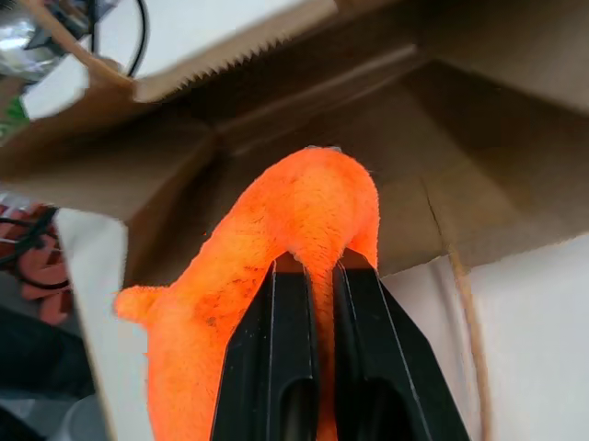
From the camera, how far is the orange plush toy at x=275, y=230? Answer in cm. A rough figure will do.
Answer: 10
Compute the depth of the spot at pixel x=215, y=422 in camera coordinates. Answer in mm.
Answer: 56
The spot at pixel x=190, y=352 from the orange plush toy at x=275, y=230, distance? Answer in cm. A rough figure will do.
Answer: 4
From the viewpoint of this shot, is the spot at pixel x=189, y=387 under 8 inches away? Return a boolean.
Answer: True
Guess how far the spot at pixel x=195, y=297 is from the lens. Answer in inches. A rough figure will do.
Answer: 4
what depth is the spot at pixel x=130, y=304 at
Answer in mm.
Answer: 130
